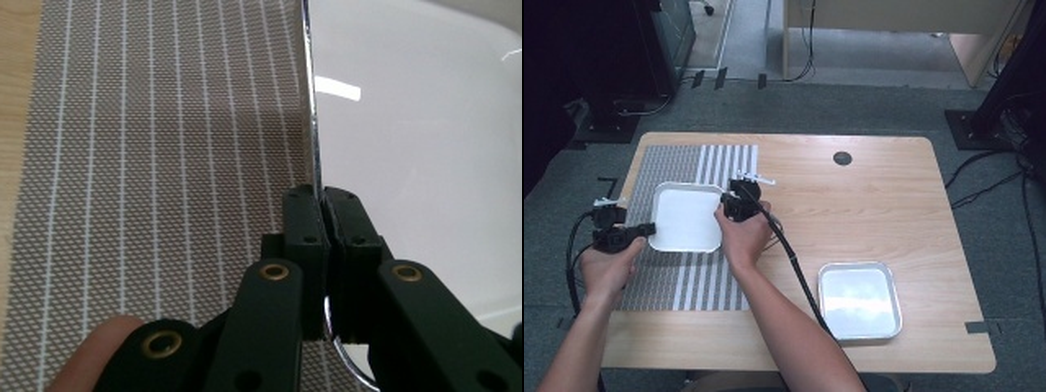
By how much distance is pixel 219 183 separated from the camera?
0.16 metres

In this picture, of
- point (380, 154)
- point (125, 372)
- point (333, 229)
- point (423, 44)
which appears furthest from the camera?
point (423, 44)

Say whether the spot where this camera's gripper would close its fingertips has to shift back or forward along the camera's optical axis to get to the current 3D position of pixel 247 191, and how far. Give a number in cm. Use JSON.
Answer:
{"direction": "forward", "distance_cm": 5.3}

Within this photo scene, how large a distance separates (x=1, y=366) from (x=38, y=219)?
0.169 feet

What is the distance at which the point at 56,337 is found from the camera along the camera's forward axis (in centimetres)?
13.0

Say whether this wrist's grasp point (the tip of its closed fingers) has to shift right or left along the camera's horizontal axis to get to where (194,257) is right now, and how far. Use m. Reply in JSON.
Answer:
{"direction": "left", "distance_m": 0.045}

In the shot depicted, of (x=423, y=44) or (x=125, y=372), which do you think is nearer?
(x=125, y=372)

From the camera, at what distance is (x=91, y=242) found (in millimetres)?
144

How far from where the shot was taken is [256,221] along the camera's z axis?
0.16 meters

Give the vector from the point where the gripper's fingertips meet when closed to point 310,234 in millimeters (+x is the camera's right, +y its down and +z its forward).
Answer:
(-7, 1, -35)

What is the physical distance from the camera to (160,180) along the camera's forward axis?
15.9 cm

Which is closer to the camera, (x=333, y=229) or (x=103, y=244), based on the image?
(x=333, y=229)

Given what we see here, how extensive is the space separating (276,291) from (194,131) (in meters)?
0.12

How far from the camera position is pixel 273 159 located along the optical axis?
0.572 ft

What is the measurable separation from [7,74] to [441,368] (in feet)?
0.64

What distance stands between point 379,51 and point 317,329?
11.4cm

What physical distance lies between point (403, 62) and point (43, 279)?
0.17m

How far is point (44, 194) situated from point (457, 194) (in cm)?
16.7

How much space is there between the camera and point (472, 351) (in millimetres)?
49

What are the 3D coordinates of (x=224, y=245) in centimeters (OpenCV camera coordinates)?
(-1.5, 2.1, 15.4)

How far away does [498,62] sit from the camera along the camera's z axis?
0.525 feet

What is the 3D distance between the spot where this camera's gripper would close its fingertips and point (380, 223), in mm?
27

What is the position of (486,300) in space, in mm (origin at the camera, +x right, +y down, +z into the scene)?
(90, 41, 134)

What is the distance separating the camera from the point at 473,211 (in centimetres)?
14.1

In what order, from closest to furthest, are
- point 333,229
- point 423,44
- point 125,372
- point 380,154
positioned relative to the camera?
point 125,372 < point 333,229 < point 380,154 < point 423,44

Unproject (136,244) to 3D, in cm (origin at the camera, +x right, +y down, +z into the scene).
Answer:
(-5.0, 1.9, 14.7)
